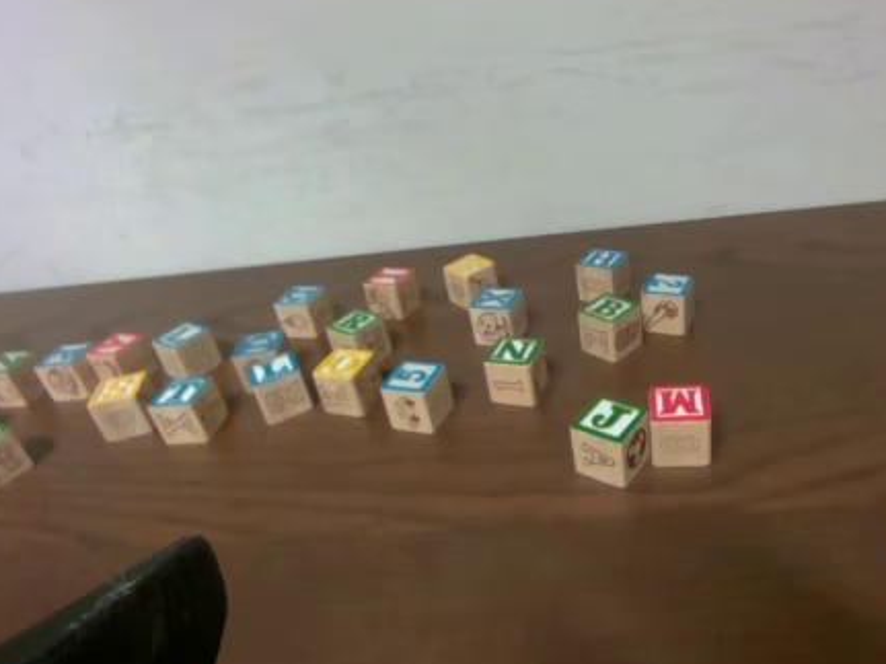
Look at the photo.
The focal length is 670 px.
1. How distant is the yellow block at (344, 364) from the gripper fingertips, in mm?
Close to 340 mm.
2. Checking alignment with the yellow-faced wooden cube at (471, 272): does the arm go left or right?
Left, judging by the image.
3. The yellow-faced wooden cube at (471, 272) — how far ahead of the fingertips along the approach axis, in mm?
Looks like 406 mm.
